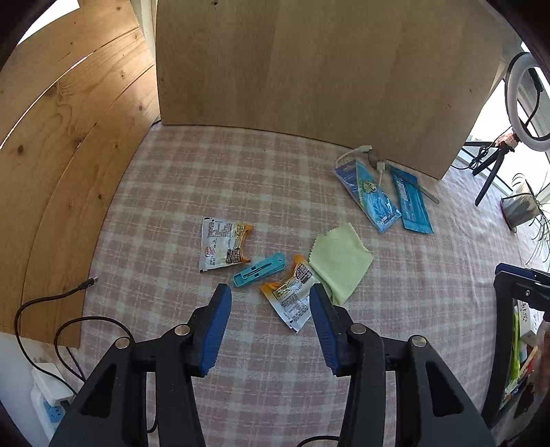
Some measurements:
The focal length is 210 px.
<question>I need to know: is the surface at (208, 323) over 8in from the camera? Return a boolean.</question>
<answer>False</answer>
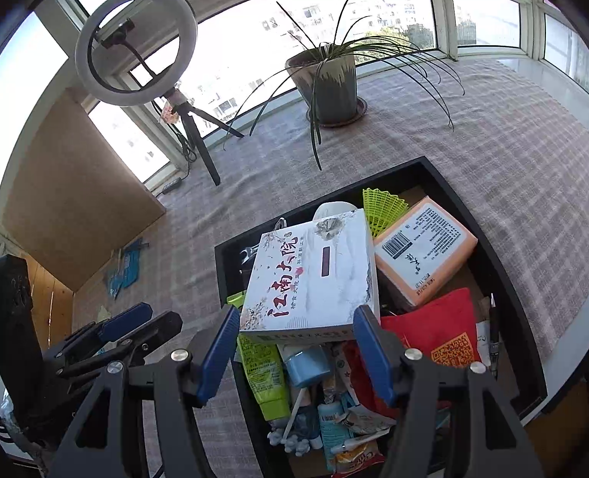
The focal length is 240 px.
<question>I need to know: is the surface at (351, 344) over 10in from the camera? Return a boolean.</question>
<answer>False</answer>
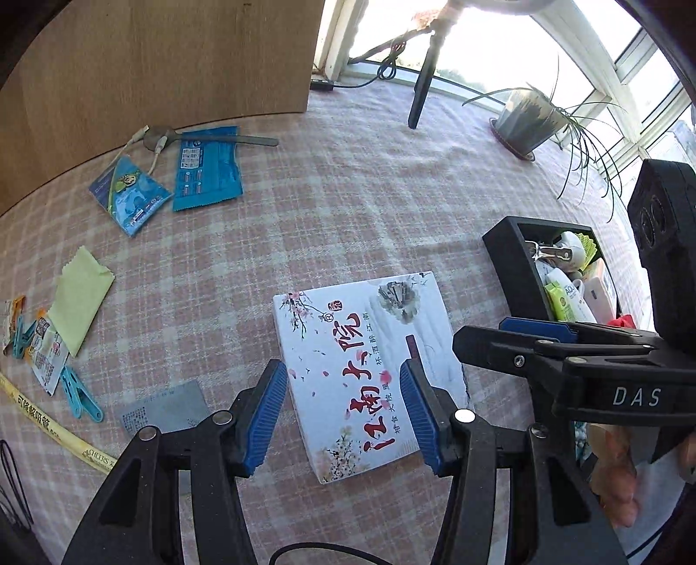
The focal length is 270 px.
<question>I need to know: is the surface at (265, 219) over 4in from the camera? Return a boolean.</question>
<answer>True</answer>
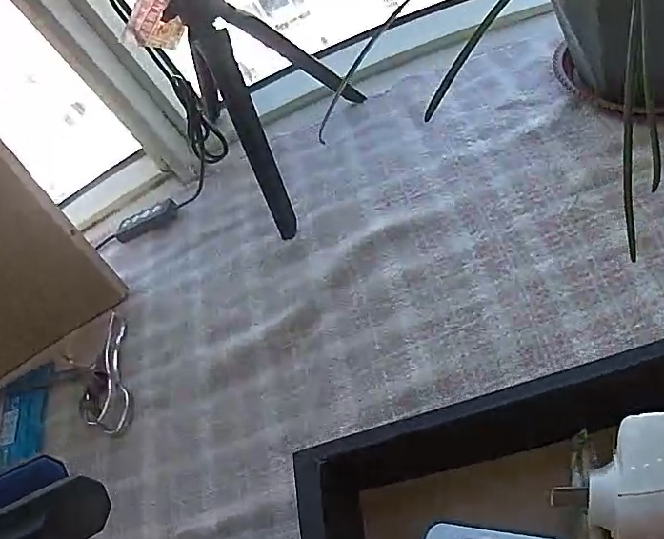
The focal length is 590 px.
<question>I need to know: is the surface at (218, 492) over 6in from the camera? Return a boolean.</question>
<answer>True</answer>
